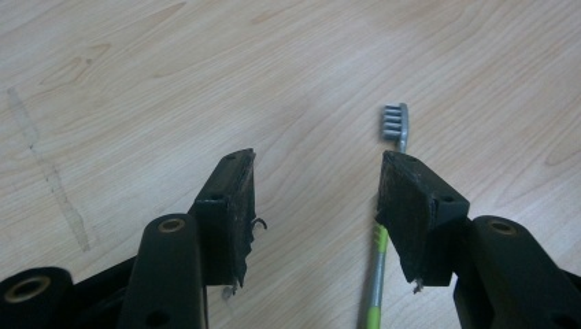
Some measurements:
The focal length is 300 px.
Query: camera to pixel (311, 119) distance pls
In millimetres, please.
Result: 221
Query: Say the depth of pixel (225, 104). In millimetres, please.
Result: 227
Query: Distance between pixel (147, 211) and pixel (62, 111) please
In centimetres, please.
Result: 11.0
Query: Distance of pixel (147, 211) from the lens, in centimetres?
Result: 20.3
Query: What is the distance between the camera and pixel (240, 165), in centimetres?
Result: 9.7
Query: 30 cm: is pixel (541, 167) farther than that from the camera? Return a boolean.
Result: False
